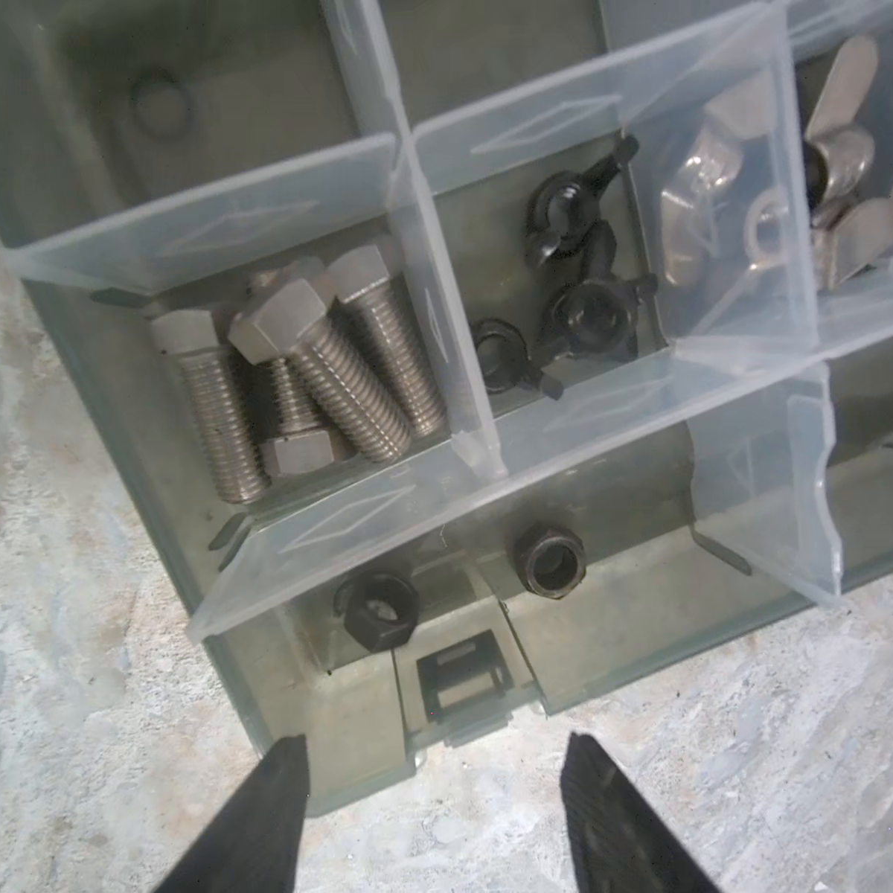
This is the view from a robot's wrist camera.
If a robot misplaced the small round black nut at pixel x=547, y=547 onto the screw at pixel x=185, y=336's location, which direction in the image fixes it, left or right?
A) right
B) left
A)
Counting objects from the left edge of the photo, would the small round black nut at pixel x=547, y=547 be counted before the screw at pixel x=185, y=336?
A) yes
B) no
B)
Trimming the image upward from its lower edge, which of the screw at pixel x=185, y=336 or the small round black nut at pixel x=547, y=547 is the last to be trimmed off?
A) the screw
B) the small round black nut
A)
